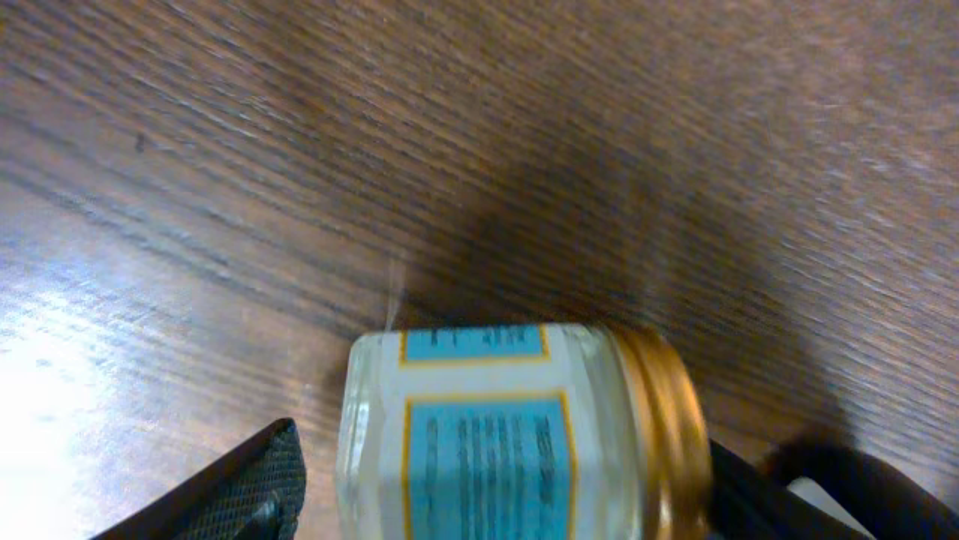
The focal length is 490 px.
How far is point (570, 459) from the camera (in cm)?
6.9
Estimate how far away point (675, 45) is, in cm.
8.8
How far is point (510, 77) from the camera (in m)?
0.087
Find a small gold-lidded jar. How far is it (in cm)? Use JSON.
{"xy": [525, 428], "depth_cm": 7.2}
